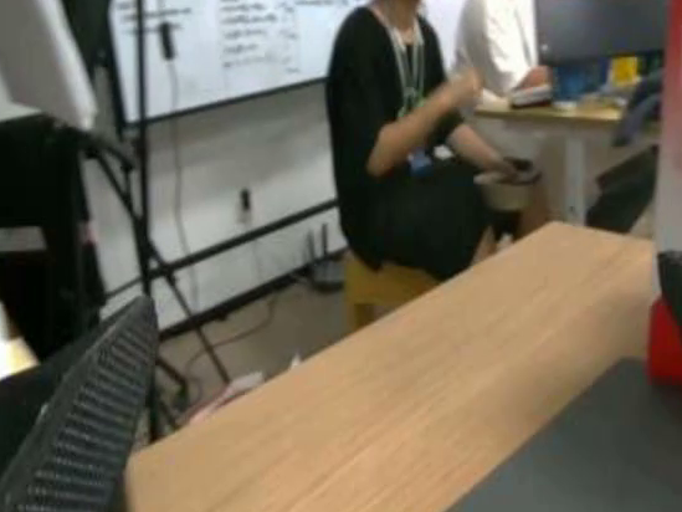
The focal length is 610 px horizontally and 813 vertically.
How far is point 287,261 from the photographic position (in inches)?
117.77

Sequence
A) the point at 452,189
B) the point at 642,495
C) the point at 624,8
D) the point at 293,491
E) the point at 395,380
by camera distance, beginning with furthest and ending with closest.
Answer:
the point at 452,189, the point at 624,8, the point at 395,380, the point at 293,491, the point at 642,495

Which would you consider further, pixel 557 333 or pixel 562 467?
pixel 557 333

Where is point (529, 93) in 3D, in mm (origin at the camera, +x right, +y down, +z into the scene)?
(521, -336, 1664)

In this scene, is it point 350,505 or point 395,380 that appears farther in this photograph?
point 395,380

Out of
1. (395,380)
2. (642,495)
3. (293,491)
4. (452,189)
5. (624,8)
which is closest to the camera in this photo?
(642,495)

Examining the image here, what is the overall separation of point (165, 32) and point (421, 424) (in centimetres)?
200.7

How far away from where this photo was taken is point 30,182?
6.455ft

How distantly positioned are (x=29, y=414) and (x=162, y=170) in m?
2.567

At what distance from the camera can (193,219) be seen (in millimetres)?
2646

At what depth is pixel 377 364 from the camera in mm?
643

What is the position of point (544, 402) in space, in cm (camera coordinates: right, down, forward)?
(18.0, 9.7, 53.6)

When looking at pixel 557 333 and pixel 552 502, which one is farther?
pixel 557 333

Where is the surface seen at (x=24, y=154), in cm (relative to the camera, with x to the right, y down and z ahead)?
(-105.1, -25.2, 201.8)

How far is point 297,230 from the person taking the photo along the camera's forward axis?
300.3cm

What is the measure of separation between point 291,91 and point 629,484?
7.889ft

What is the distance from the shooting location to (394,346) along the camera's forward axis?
2.202ft

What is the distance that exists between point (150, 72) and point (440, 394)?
77.08 inches

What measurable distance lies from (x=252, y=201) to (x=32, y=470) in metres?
2.779

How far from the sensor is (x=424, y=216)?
1711 millimetres

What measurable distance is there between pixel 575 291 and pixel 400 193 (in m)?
1.060

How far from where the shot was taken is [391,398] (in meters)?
0.590

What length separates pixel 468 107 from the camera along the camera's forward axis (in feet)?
5.749
